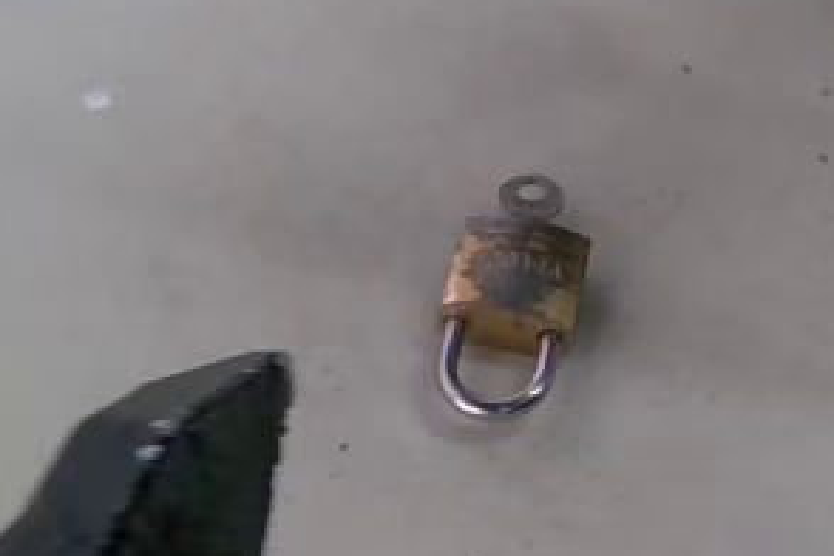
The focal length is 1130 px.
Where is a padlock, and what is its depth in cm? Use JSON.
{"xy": [517, 265], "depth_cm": 19.4}
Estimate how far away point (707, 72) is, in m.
0.248
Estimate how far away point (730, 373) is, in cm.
19.4
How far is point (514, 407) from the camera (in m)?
0.184
